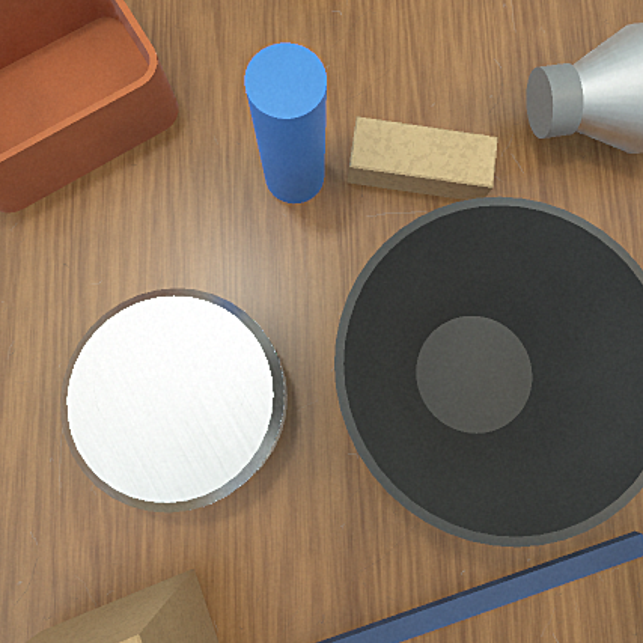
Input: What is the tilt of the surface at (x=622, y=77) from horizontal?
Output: 29 degrees
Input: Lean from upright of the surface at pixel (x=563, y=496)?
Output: 30 degrees
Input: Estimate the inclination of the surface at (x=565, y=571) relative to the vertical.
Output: 89 degrees
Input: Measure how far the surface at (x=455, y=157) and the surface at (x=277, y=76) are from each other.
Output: 3.9 inches
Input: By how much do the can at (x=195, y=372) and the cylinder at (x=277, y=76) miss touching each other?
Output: 2.2 inches
